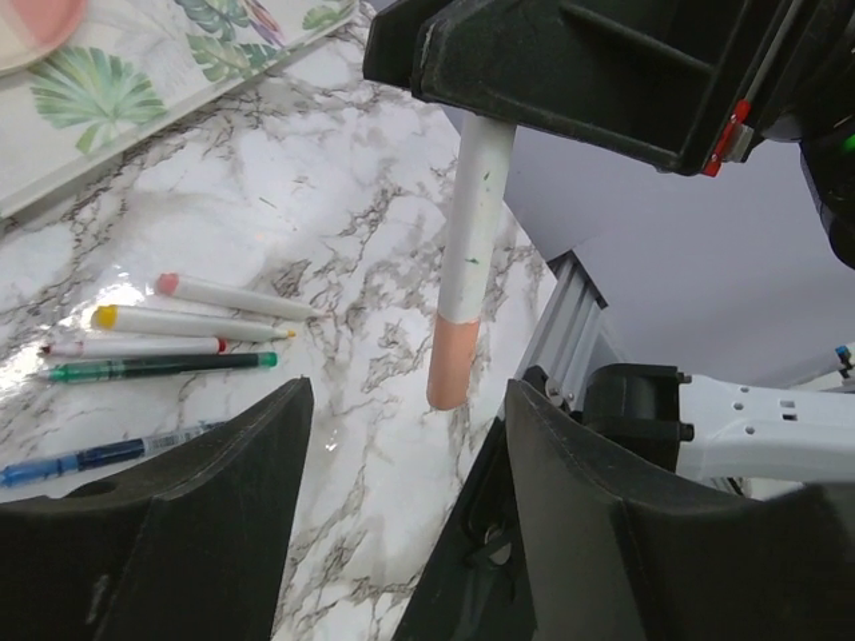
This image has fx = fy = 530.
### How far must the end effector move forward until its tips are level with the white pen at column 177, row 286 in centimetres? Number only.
12.2

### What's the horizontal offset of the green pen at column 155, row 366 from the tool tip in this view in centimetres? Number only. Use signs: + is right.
-13.5

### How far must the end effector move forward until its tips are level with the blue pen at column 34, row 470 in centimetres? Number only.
1.3

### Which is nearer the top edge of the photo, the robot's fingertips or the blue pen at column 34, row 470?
the robot's fingertips

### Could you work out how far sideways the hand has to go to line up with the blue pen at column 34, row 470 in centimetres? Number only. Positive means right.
-16.2

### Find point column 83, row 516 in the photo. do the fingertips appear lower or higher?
higher

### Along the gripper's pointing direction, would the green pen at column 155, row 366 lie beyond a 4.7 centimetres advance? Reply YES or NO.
YES

